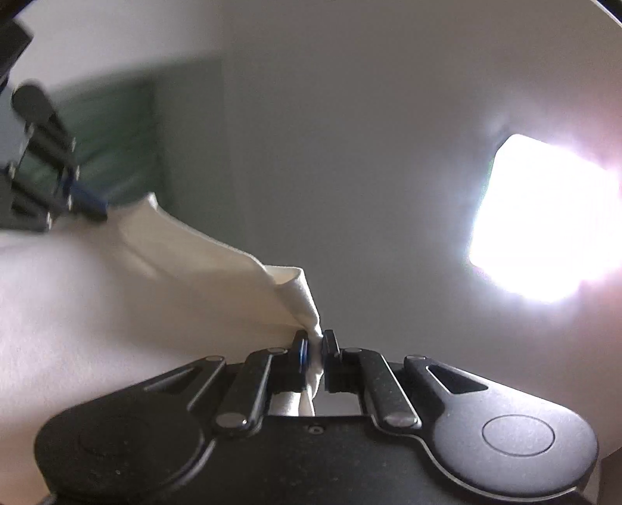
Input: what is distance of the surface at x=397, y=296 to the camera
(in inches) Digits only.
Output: 43.8
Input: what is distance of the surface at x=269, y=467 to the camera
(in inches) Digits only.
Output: 1.8
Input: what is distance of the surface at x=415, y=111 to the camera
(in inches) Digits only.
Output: 30.4
